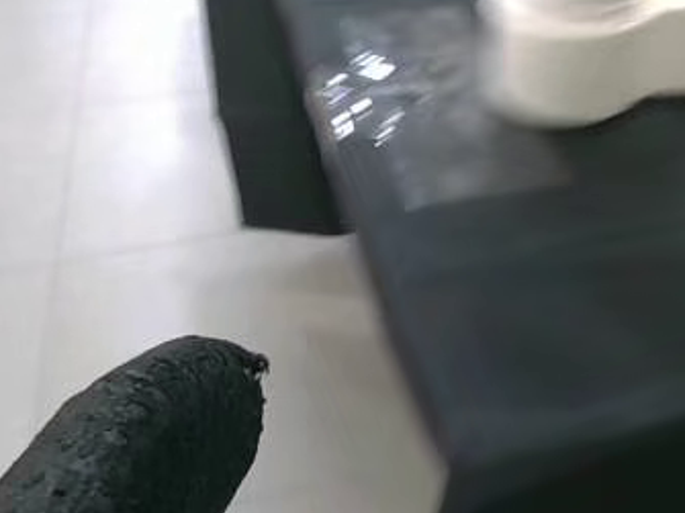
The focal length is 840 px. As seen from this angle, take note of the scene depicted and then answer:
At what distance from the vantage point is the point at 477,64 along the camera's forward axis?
0.300 m

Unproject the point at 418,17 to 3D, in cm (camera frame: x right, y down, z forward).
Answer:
(3.1, -9.6, 33.7)

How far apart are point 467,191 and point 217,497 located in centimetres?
16.2

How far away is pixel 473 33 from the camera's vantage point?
12.65 inches

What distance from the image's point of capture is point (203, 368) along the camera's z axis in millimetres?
92

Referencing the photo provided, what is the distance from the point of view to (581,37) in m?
0.247

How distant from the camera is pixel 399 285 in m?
0.214

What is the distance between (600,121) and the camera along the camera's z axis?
0.262 metres

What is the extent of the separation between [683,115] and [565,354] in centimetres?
12.1

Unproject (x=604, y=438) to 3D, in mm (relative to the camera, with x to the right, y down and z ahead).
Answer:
(55, 38, 167)

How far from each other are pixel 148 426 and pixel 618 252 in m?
0.163

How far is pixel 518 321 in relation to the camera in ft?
0.643

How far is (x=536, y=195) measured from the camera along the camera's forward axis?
0.771ft

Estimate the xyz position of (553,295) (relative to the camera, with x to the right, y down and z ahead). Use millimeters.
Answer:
(52, 10, 202)

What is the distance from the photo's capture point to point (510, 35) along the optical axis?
26.4 centimetres
